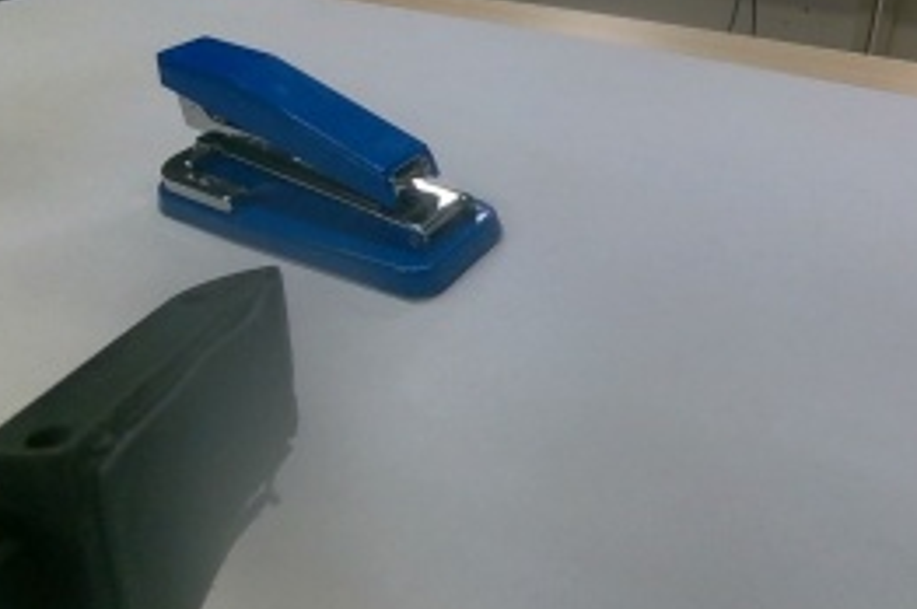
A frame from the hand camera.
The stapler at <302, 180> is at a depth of 26.3 cm.
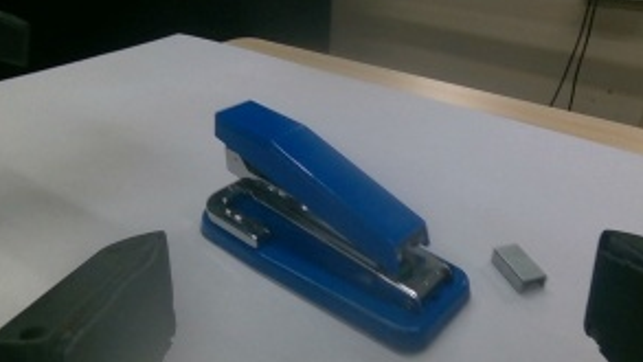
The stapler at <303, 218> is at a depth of 21.3 cm.
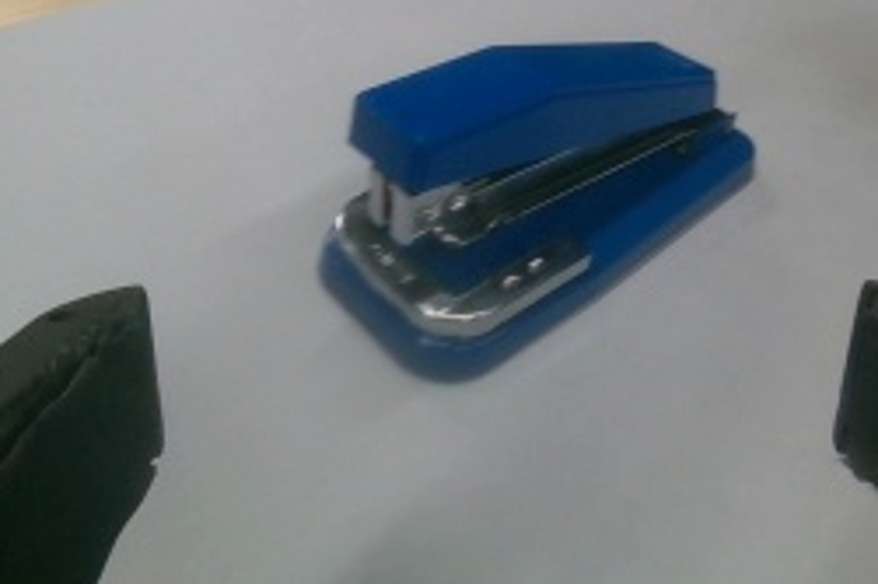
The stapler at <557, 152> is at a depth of 18.0 cm.
